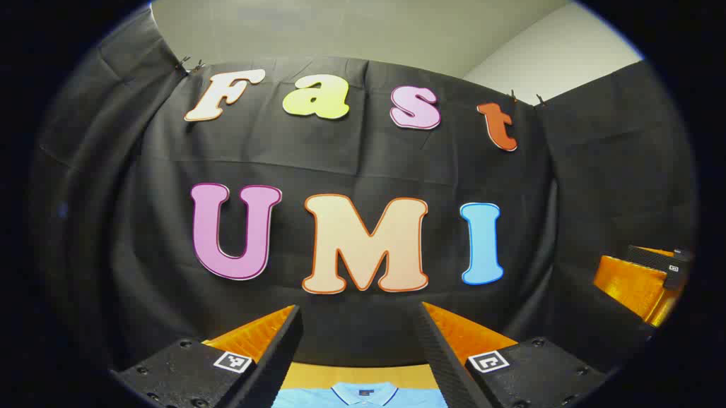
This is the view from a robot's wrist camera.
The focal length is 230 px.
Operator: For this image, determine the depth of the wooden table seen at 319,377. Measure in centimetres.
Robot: I'd estimate 45.3 cm.
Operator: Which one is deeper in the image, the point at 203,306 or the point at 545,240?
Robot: Probably the point at 545,240.
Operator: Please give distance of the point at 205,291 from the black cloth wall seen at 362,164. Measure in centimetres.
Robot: roughly 65.3 cm
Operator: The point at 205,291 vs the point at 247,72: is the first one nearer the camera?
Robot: yep
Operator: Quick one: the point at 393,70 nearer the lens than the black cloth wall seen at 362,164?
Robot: nope
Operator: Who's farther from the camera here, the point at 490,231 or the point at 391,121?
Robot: The point at 391,121, it's more distant.
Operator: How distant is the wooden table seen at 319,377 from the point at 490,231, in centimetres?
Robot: My estimate is 71.3 cm.
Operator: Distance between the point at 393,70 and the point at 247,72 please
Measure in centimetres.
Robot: It's about 66.6 cm.
